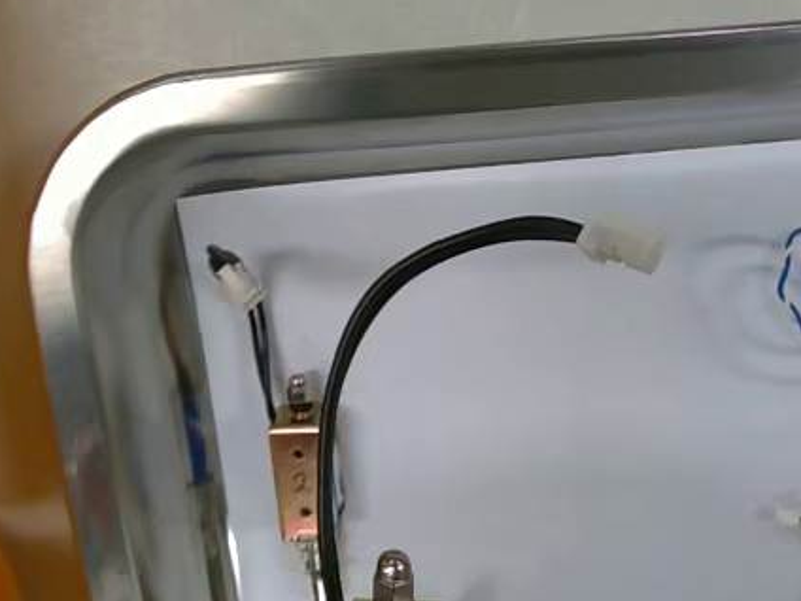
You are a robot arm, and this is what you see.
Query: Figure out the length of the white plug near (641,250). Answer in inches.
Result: approx. 0.8 inches
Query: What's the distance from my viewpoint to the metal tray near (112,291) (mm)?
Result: approx. 156 millimetres
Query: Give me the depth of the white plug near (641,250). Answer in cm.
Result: approx. 18.2 centimetres
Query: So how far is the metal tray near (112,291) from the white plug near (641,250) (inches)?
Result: approx. 4.8 inches
